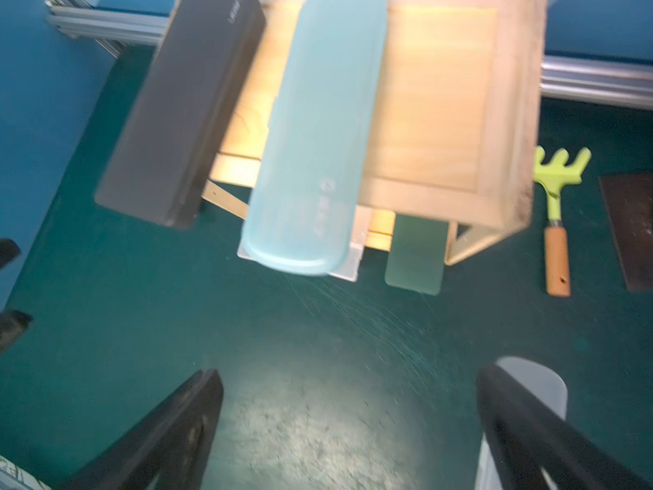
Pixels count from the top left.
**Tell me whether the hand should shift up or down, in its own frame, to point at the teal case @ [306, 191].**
up

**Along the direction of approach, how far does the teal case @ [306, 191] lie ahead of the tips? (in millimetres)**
122 mm

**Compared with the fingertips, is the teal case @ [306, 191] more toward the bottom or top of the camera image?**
top

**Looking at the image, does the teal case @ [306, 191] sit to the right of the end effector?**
no

